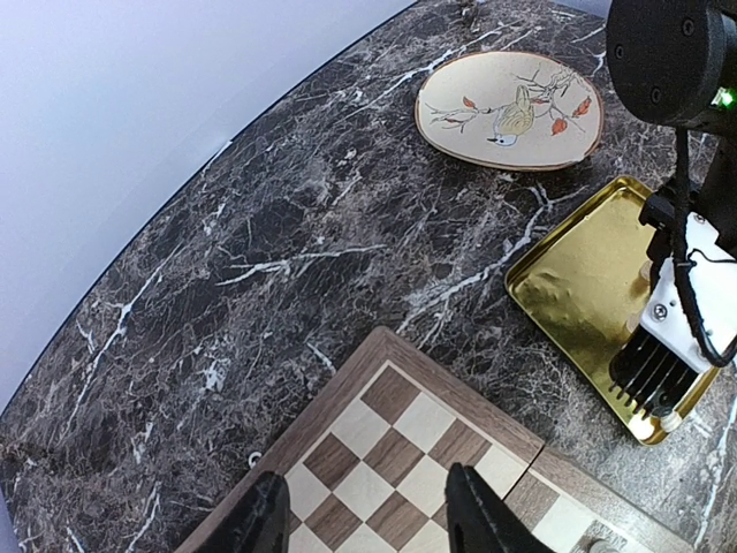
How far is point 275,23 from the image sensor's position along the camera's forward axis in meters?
0.453

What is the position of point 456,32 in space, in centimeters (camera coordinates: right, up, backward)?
(14.0, 35.0, -47.9)

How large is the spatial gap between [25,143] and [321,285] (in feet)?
1.213

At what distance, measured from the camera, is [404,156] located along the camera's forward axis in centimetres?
38.8

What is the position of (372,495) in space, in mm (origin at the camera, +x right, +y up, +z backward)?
(9, -141, -229)

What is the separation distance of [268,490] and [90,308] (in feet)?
1.542

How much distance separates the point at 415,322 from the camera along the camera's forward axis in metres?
0.305

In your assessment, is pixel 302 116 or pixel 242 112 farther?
pixel 242 112

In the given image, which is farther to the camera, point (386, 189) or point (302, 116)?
point (302, 116)

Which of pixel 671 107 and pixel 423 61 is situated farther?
pixel 423 61

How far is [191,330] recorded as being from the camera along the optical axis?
14.21 inches

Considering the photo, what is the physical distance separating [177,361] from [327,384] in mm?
170

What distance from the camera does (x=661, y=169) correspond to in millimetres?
300

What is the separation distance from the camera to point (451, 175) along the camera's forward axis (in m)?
0.361

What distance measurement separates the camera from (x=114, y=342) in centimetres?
38.5

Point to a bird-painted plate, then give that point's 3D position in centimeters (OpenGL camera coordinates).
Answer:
[507, 110], at (15.5, 17.5, -36.7)

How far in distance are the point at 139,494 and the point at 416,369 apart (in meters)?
0.285

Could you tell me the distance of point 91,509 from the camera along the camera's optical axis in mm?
297
